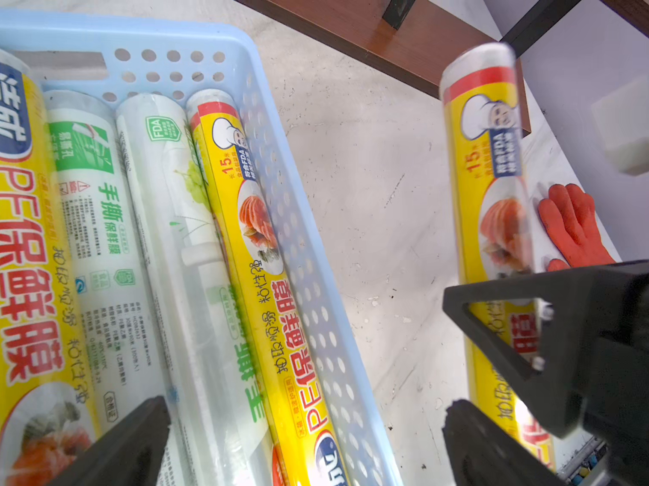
1. If you want to line up with the white roll at pixel (230, 440), is it a left or a right move?
left
2. Forward distance along the gripper's axis, fingertips to the light-blue basket at pixel (173, 59), in cm? Round it.
17 centimetres
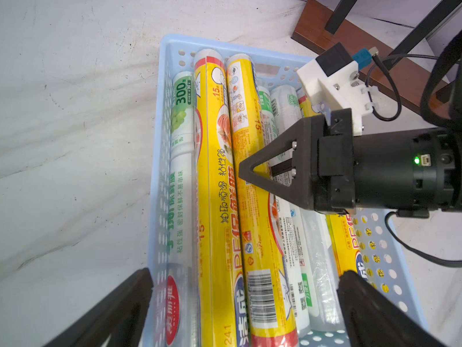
3. If you want to line up with the light-blue basket at pixel (278, 65), is it a left or a right move?
right
4. Forward distance along the gripper's axis, fingertips to the light-blue basket at pixel (278, 65), in cm? Round it.
26 centimetres
